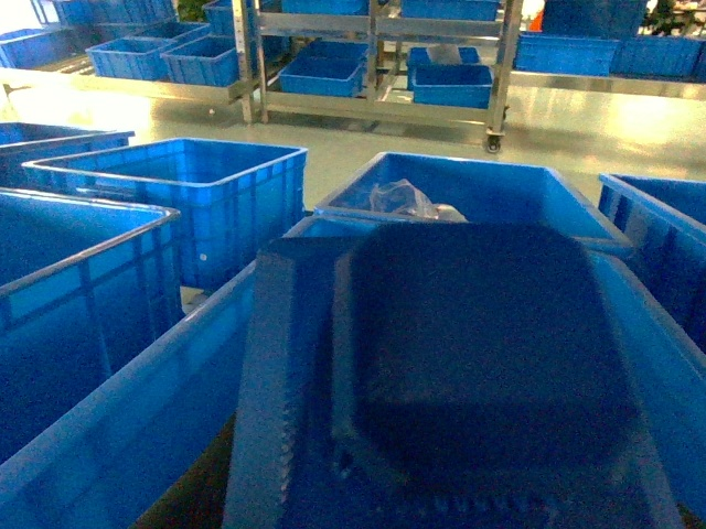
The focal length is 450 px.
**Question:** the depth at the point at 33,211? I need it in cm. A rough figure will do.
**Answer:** Around 52 cm.

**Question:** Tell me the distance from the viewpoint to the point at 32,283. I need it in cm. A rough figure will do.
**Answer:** 31 cm from the camera.

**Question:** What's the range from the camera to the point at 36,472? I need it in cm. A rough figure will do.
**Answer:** It's roughly 17 cm from the lens.

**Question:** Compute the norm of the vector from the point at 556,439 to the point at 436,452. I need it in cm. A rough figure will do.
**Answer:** 2 cm or so.

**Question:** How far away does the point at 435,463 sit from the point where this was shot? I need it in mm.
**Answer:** About 65 mm from the camera.

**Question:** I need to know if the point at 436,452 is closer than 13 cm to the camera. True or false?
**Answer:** True.

